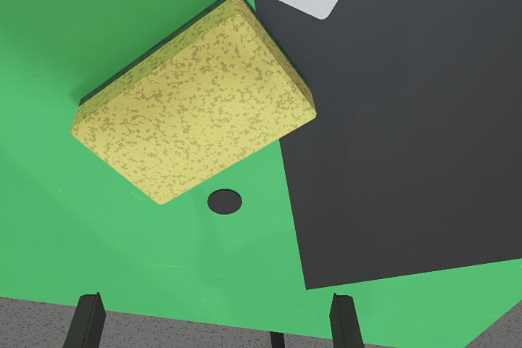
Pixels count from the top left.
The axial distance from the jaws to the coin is 0.130 m.
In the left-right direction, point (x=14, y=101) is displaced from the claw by 0.106 m to the left.
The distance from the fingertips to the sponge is 0.103 m.
